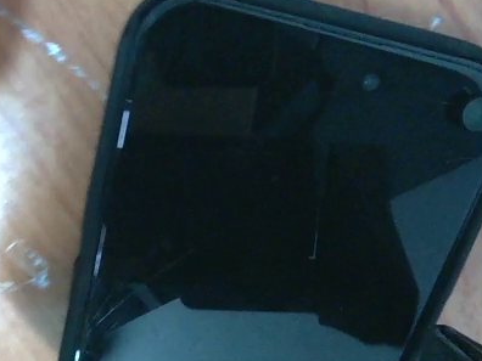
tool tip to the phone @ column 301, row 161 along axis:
14 mm
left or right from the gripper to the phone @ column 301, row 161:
right
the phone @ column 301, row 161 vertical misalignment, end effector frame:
33 mm up
